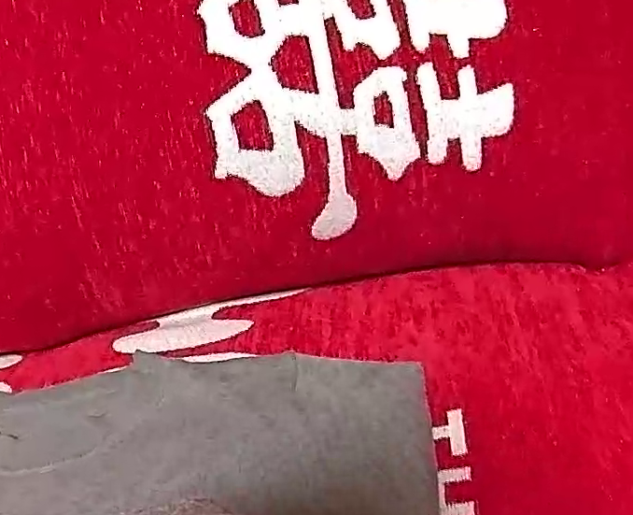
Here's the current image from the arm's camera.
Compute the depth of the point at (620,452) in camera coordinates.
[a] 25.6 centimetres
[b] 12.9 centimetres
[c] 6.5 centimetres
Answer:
[a] 25.6 centimetres
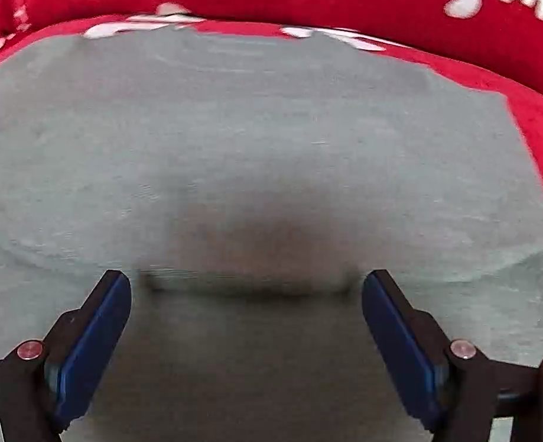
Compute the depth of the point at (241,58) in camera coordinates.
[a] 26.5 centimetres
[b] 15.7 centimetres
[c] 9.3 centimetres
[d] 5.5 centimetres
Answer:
[a] 26.5 centimetres
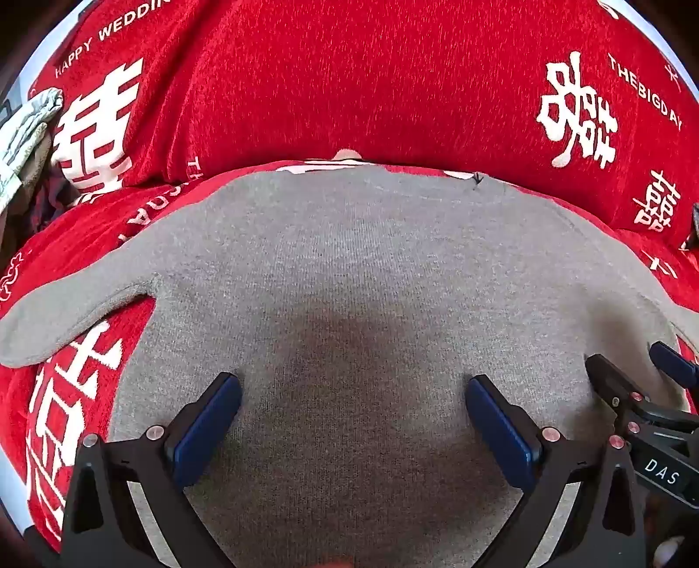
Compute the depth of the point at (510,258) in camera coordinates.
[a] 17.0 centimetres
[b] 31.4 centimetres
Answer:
[a] 17.0 centimetres
